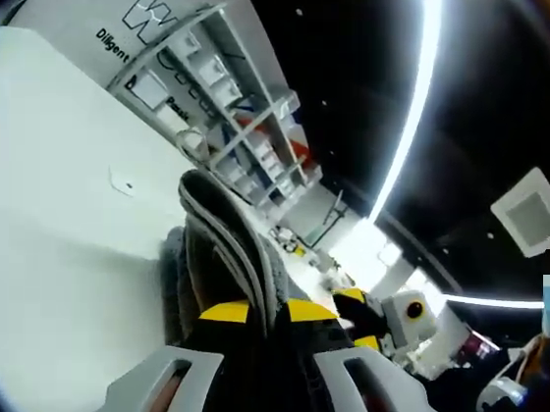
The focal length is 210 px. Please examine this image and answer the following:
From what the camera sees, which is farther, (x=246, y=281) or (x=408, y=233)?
(x=408, y=233)

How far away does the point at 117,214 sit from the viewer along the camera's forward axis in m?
0.169

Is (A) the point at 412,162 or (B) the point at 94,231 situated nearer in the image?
(B) the point at 94,231

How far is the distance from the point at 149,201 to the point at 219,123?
2.953 m

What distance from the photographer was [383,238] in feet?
17.314

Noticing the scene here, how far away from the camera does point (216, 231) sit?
4.07 inches

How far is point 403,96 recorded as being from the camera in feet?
6.220

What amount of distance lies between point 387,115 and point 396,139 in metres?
0.458

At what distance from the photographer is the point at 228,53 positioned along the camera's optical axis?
1.946m

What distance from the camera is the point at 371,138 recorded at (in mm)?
3072

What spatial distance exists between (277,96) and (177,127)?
144.3cm

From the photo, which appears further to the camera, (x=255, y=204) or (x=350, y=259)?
(x=350, y=259)

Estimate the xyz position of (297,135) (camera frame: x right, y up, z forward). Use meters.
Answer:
(0.505, 1.572, 4.490)

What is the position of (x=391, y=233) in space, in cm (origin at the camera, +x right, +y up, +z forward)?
(322.2, -75.9, 509.2)

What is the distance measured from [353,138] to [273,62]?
1.920 meters

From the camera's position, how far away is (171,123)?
200.5 centimetres

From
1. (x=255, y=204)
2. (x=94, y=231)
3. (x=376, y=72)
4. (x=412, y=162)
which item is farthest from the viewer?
(x=255, y=204)

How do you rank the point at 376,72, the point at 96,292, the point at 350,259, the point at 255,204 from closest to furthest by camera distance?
the point at 96,292, the point at 376,72, the point at 255,204, the point at 350,259

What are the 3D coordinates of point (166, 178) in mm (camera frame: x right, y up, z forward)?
(-236, 62, 410)

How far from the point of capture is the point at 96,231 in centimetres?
12.5

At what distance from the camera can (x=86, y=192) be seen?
138 mm

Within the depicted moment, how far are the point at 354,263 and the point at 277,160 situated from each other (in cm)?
362.4

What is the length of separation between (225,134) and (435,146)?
3.123 m
